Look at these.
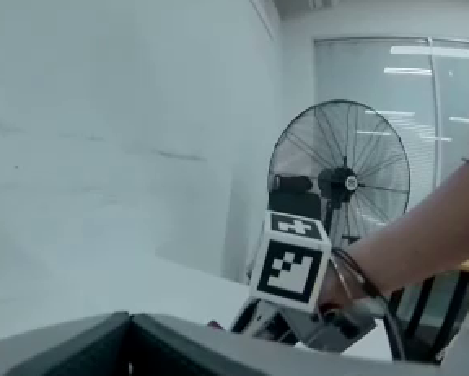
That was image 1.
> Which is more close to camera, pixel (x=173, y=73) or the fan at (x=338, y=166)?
Pixel (x=173, y=73).
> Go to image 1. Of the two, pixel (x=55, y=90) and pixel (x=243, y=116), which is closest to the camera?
Pixel (x=55, y=90).
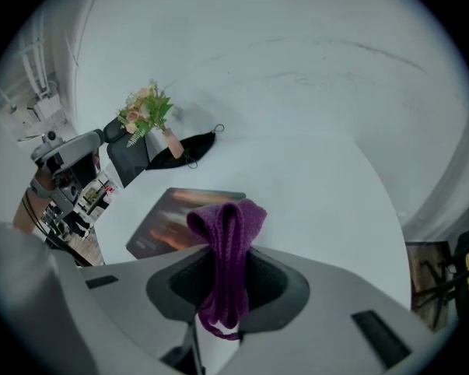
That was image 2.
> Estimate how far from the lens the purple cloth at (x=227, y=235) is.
86 mm.
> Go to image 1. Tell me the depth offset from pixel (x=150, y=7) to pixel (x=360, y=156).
669 mm.
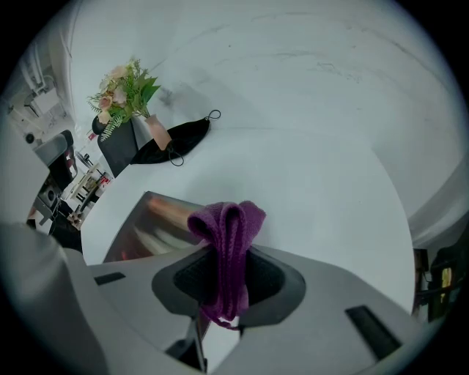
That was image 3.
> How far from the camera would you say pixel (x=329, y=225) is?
117 mm.
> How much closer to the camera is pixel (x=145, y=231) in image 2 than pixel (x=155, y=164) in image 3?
88 mm.
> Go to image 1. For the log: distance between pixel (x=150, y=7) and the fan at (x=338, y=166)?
1057 mm.
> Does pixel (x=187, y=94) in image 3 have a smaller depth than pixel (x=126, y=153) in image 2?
Yes.
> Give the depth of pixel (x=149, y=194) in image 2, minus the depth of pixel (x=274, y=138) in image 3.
66 mm.
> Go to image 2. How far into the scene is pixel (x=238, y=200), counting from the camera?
234 mm.
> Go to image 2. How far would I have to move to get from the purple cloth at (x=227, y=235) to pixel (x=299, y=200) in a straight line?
175 mm.
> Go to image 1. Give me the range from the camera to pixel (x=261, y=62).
1644 mm.
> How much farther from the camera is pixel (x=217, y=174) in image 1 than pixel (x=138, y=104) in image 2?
816 mm.
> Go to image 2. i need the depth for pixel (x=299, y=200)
205 mm.
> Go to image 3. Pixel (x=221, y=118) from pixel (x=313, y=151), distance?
308 mm.
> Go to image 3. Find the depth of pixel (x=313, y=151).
217 mm.
